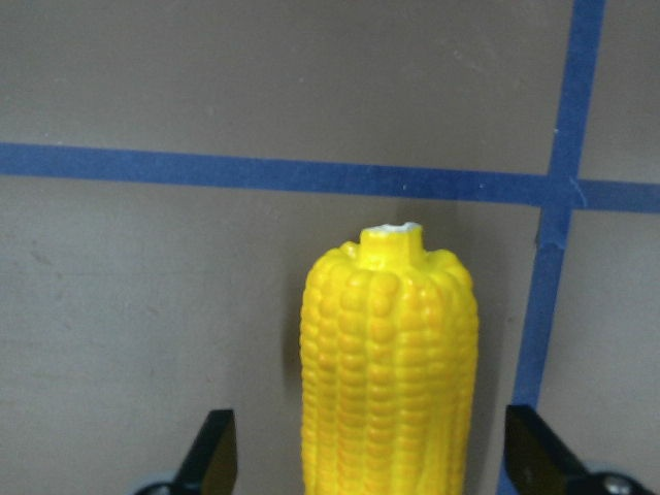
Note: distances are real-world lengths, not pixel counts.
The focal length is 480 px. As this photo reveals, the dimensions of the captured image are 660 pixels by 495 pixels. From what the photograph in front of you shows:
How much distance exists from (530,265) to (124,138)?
13.8 cm

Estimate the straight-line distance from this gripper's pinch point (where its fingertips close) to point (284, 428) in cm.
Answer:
3.3

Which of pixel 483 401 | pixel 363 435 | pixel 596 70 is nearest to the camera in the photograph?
pixel 363 435

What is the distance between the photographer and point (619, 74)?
0.485 ft

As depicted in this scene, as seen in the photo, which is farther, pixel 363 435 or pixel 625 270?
pixel 625 270

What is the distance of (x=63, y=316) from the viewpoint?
0.530 ft

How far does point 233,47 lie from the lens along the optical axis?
0.470 feet

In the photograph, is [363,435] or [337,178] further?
[337,178]

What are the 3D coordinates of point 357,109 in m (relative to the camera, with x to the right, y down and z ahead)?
(0.008, -0.043, 0.148)

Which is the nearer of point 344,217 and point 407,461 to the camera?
point 407,461

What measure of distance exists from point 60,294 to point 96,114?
0.061 m

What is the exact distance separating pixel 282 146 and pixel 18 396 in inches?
5.04

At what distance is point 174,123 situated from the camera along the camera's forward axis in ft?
0.485

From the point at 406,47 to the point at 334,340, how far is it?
0.090 metres

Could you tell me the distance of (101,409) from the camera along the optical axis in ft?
0.558

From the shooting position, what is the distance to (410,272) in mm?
123

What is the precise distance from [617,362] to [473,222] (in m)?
0.075

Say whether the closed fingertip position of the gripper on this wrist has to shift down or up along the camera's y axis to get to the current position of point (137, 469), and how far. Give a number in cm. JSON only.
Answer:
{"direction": "down", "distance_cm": 2.4}

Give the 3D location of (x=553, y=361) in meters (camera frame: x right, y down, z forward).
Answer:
(0.079, 0.040, 0.170)

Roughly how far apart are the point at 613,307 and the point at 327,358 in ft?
0.351

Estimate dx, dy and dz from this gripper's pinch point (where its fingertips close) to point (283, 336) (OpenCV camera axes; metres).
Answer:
(-0.029, -0.028, 0.005)

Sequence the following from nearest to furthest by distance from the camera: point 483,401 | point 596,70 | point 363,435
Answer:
point 363,435
point 596,70
point 483,401

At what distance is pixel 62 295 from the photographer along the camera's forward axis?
160 millimetres

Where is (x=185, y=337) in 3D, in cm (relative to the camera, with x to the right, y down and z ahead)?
(-5.0, 3.0, 16.5)

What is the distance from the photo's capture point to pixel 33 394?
0.551ft

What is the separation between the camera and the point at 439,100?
148 millimetres

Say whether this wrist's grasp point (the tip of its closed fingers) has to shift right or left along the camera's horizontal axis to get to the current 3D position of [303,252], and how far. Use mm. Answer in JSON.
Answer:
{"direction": "left", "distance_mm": 21}
